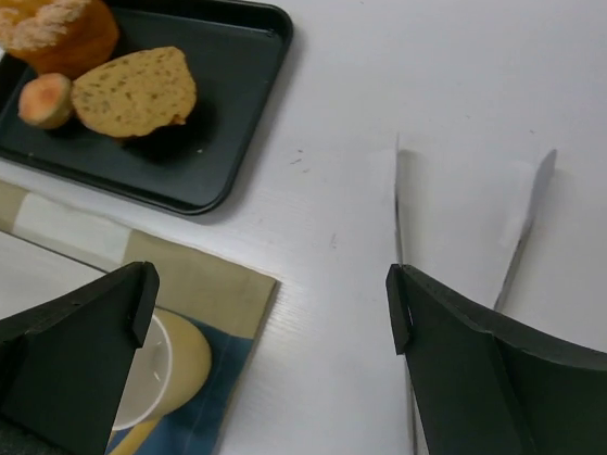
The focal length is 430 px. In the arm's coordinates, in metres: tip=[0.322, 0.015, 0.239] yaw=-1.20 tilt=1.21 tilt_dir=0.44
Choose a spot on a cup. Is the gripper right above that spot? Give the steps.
Cup: at (169, 370)
Going straight down, the gripper lands at: (332, 327)
Gap right in the image: about -0.095 m
Gap up in the image: about -0.035 m
Image right, in the arm's axes = (cos(yaw), sin(yaw)) = (cos(-1.20), sin(-1.20)) = (0.362, -0.932)
Image up, in the arm's axes = (-sin(yaw), cos(yaw)) = (0.932, 0.362)
Move = gap right * image right + gap up * image up = -0.095 * (0.362, -0.932) + (-0.035) * (0.932, 0.362) = (-0.067, 0.076) m
New position = tip + move = (0.322, 0.015) + (-0.067, 0.076) = (0.255, 0.091) m
Length of the move = sqrt((-0.067)^2 + 0.076^2) = 0.101 m
Lined up (within 0.02 m)? 0.101 >= 0.02, so no
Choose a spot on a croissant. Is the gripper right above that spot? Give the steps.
Croissant: at (46, 17)
Going straight down, the gripper lands at: (332, 327)
Gap right in the image: about -0.276 m
Gap up in the image: about 0.303 m
Image right, in the arm's axes = (cos(yaw), sin(yaw)) = (cos(-1.20), sin(-1.20)) = (0.362, -0.932)
Image up, in the arm's axes = (-sin(yaw), cos(yaw)) = (0.932, 0.362)
Move = gap right * image right + gap up * image up = -0.276 * (0.362, -0.932) + 0.303 * (0.932, 0.362) = (0.182, 0.367) m
New position = tip + move = (0.322, 0.015) + (0.182, 0.367) = (0.504, 0.382) m
Length of the move = sqrt(0.182^2 + 0.367^2) = 0.410 m
Lined up (within 0.02 m)? 0.410 >= 0.02, so no
